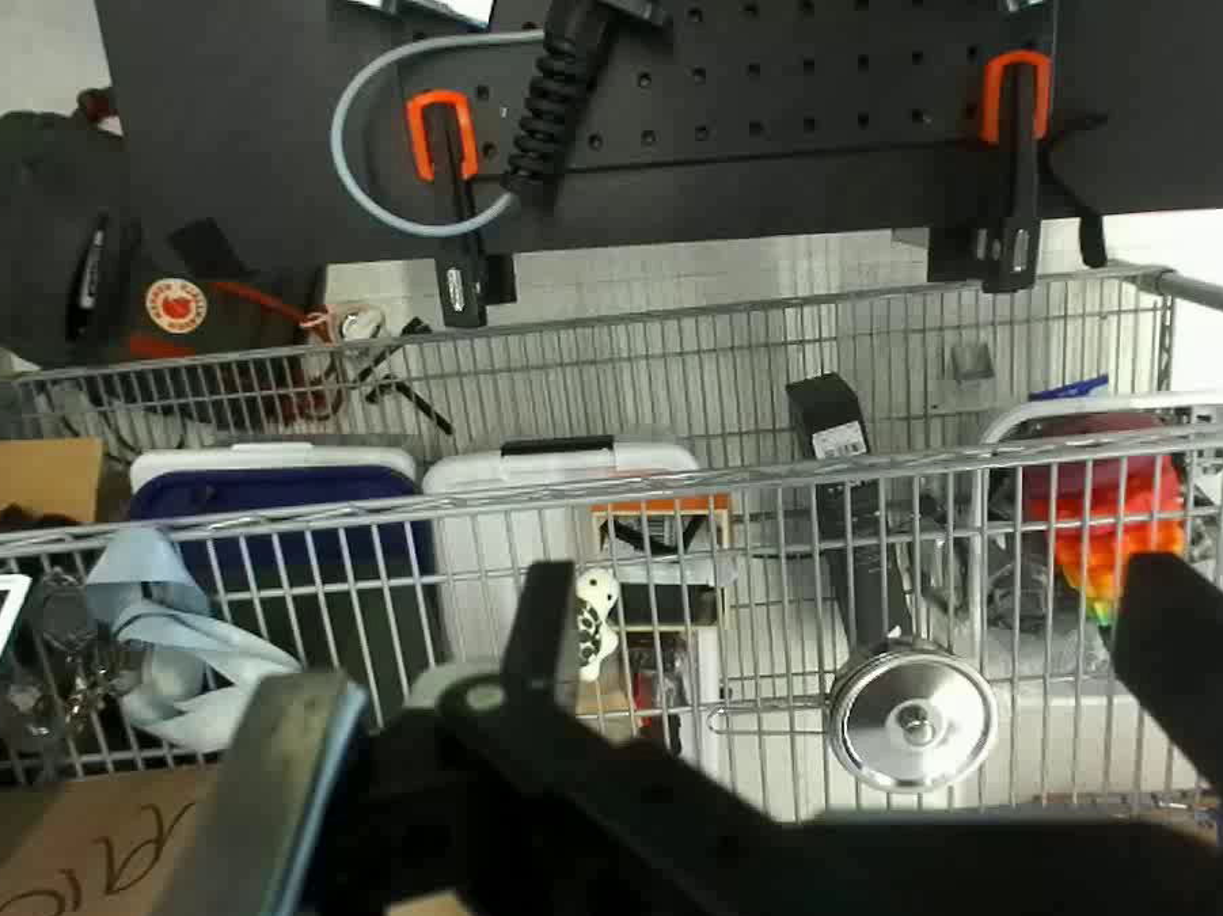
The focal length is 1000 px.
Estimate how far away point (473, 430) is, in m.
1.315
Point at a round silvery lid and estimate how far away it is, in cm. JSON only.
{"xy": [911, 721], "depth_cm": 61.4}
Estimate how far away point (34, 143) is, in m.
1.122
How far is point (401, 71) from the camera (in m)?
0.480
